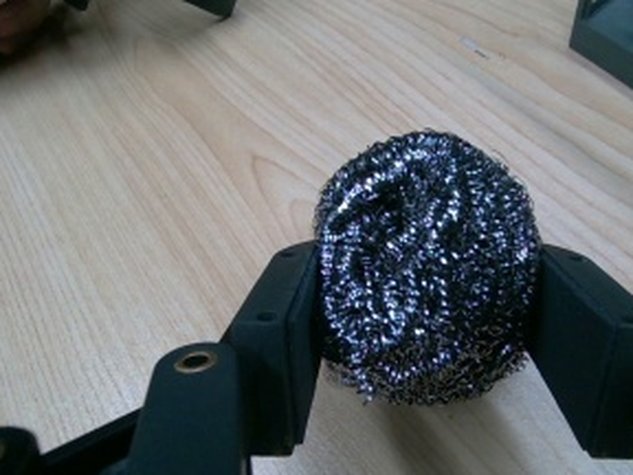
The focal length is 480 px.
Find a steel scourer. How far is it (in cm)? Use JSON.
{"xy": [427, 264], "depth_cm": 8.7}
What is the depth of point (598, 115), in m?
0.180
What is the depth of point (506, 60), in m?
0.204
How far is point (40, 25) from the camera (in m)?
0.270
